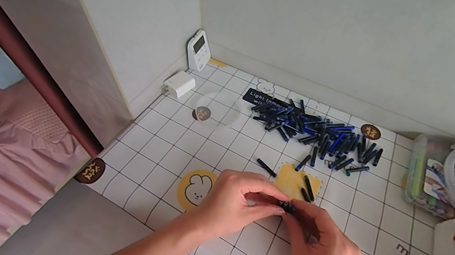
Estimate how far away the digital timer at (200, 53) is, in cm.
58.9
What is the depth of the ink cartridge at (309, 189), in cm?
42.4
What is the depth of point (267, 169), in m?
0.443
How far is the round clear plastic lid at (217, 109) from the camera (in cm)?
52.9
